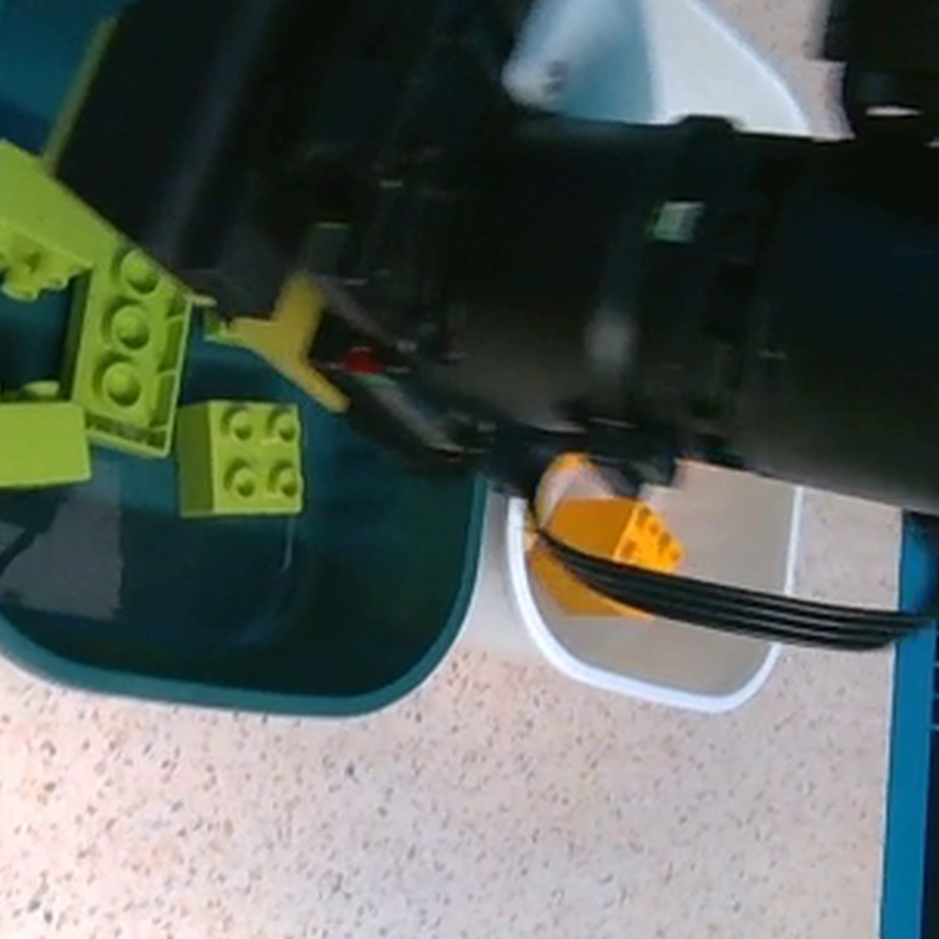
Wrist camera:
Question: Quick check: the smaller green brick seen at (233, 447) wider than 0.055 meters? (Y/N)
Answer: N.

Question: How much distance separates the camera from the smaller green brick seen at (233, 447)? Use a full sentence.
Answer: The smaller green brick seen at (233, 447) has a depth from the camera of 34.3 centimeters.

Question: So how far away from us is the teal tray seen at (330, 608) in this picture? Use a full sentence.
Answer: Seen from the camera, the teal tray seen at (330, 608) lies at a depth of 37.3 centimeters.

